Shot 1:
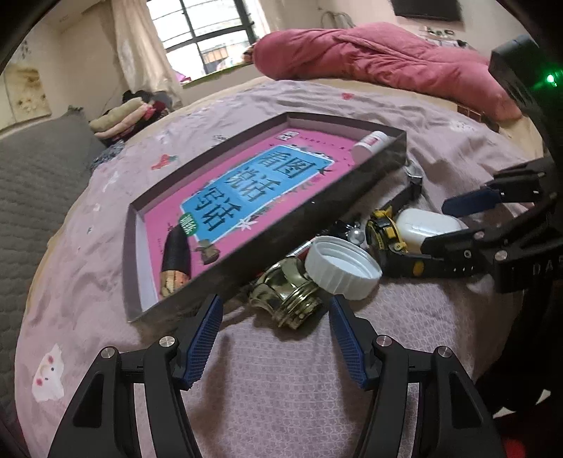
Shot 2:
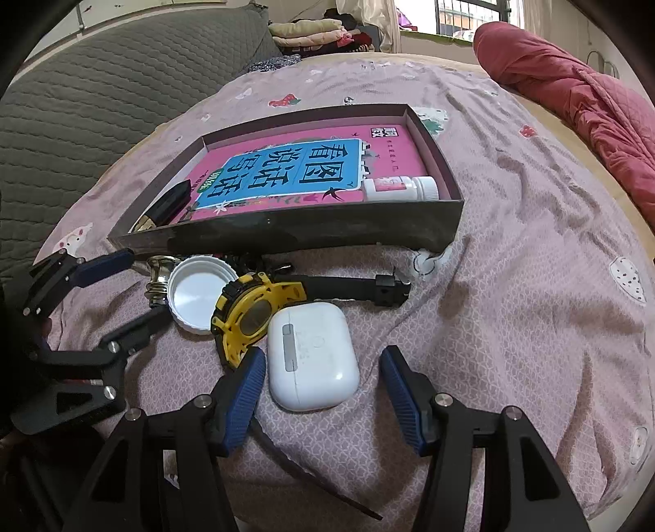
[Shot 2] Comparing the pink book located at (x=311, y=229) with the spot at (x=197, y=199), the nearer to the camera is the pink book located at (x=311, y=229).
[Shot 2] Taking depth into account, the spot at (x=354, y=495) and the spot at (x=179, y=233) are nineteen centimetres apart.
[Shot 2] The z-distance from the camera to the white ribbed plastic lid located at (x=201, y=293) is fourteen centimetres.
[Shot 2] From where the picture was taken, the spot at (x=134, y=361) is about thirteen centimetres away.
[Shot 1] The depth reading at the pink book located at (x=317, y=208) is fifteen centimetres.
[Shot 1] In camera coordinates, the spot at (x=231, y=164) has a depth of thirty centimetres.
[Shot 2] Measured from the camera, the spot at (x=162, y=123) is sixty-one centimetres away.
